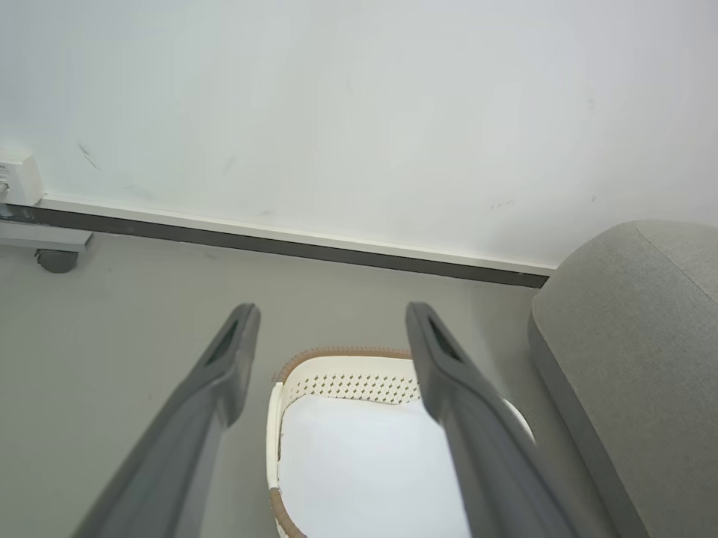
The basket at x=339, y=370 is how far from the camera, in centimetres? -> Around 49.9 centimetres.
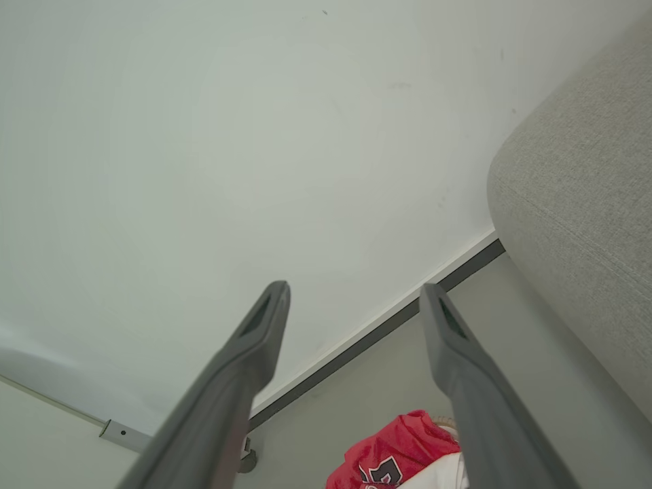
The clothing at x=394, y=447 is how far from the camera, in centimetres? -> Around 44.6 centimetres.
